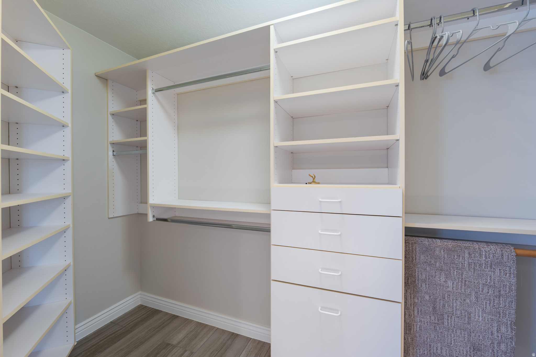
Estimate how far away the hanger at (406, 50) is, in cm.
106.9
